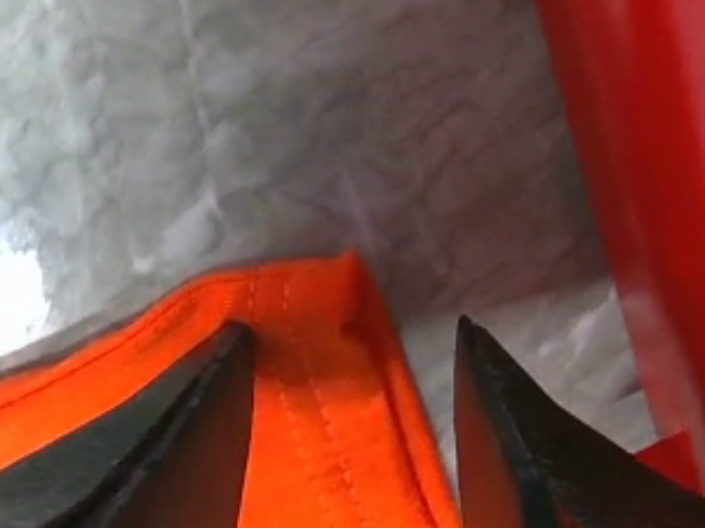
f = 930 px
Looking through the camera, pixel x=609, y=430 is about 178 millimeters away.
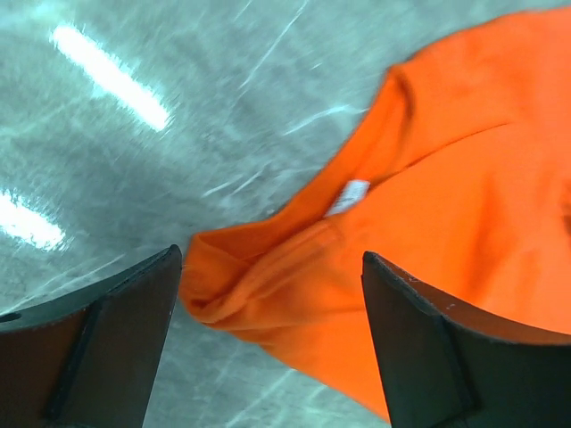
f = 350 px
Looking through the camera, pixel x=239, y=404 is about 218 millimeters away.
